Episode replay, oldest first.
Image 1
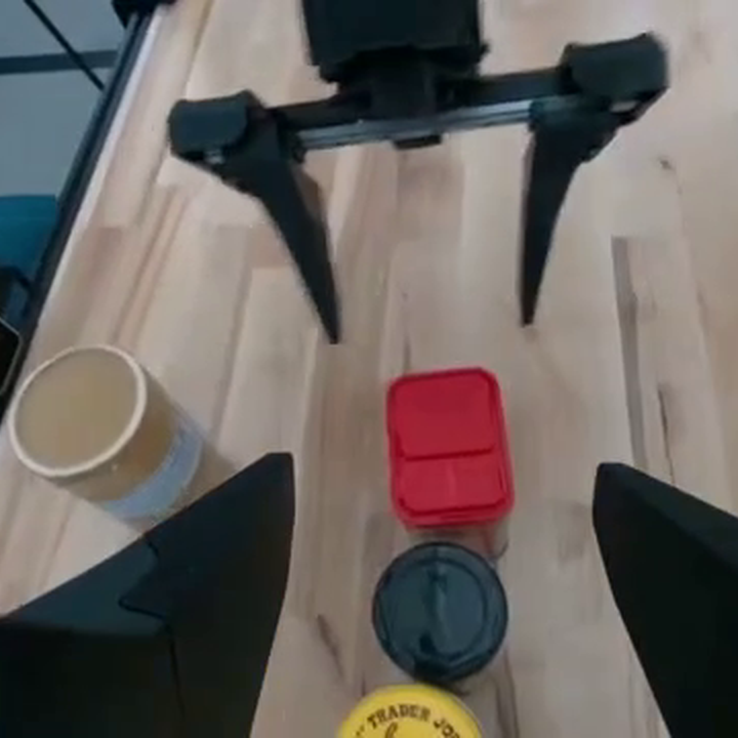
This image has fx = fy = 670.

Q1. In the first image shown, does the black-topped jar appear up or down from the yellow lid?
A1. up

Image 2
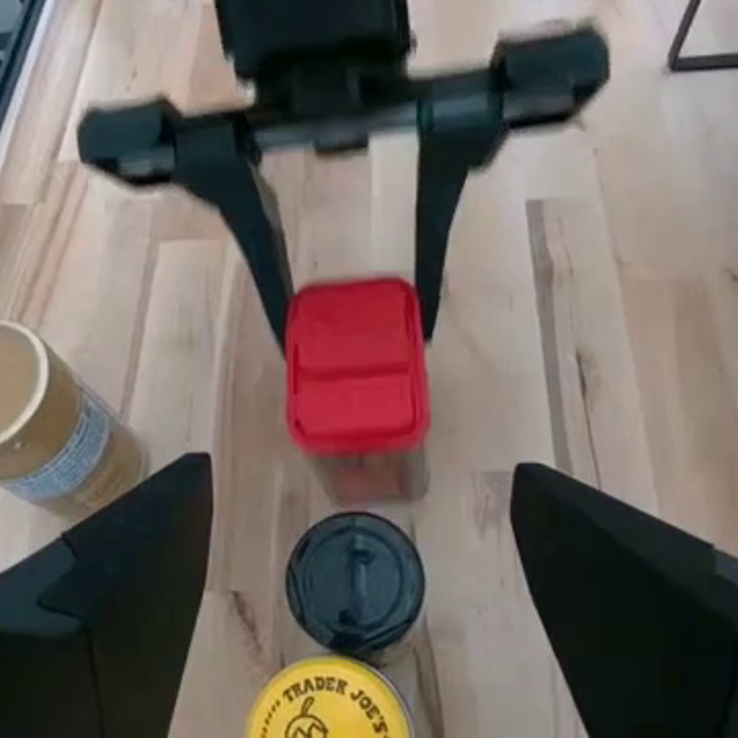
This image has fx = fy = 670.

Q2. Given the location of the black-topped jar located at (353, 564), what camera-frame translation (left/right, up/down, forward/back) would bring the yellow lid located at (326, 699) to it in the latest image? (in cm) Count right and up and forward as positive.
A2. +1, +3, +2

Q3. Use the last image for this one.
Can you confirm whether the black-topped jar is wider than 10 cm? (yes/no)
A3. no

